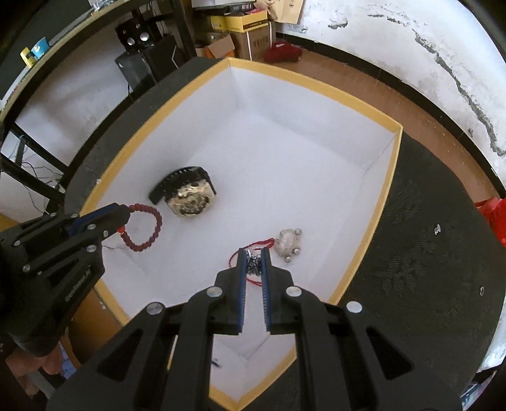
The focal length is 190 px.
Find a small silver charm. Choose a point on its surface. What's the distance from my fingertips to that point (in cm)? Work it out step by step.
Where the fingertips would meet: pixel (256, 260), depth ≈ 12.9 cm
Small silver charm: pixel (287, 246), depth ≈ 22.2 cm
Forward = object depth − fingertip depth = 22.2 − 12.9 = 9.3 cm
Right of the fingertips ≈ 3.7 cm
Down from the fingertips ≈ 0.9 cm
Total distance = √(forward² + right² + down²) = √(9.3² + 3.7² + 0.9²) = 10.0 cm
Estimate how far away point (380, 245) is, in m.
0.218
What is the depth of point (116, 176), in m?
0.174
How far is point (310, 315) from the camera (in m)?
0.063
